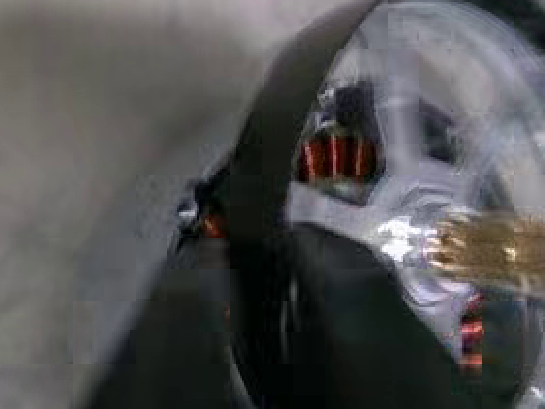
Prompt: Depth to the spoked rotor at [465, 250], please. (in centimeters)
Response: 13.7 centimeters.

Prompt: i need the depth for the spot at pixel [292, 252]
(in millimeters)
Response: 89 millimeters.

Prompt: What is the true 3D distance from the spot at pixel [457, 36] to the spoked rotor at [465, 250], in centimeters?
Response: 3.7 centimeters.

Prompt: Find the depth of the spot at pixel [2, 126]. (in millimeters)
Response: 127 millimeters.

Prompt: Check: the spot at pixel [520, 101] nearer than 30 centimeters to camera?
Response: Yep.

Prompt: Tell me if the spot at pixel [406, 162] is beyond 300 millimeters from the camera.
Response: Nope.

